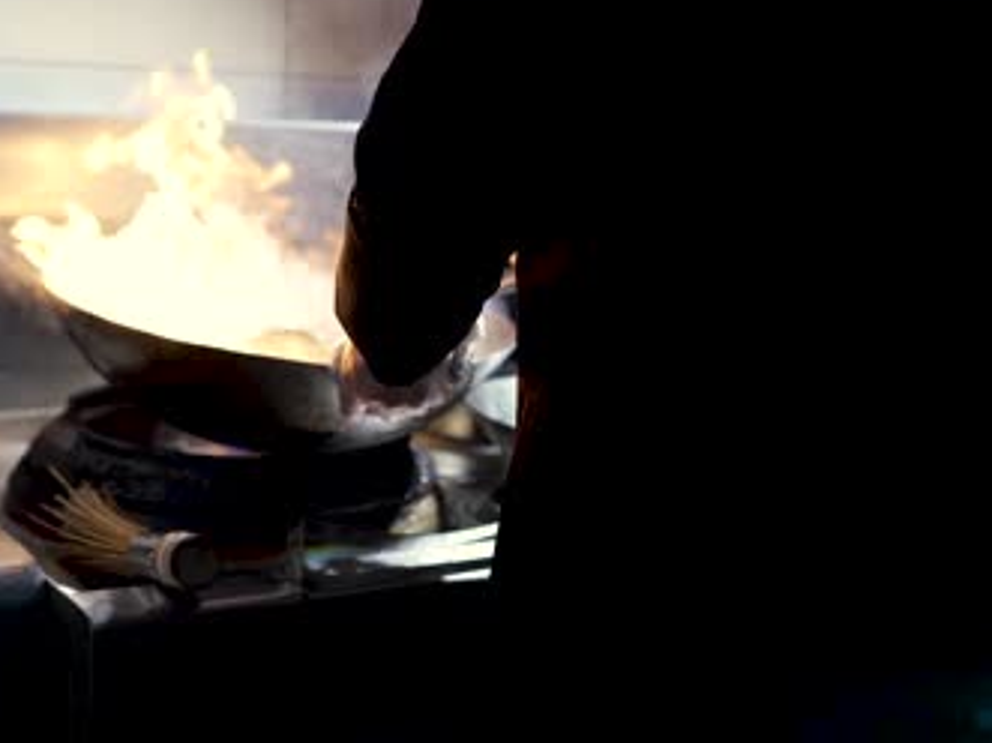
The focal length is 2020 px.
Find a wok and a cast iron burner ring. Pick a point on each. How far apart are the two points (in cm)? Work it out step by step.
Wok: at (259, 384), depth ≈ 171.2 cm
Cast iron burner ring: at (208, 474), depth ≈ 174.7 cm
Difference in the image plane ≈ 9.0 cm
Depth difference = 174.7 − 171.2 = 3.5 cm
Distance = √(difference in the image plane² + depth difference²) = √(9.0² + 3.5²) = 9.7 cm
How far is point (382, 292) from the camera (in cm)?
151.1
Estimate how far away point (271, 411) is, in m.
1.73
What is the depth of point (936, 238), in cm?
139.8
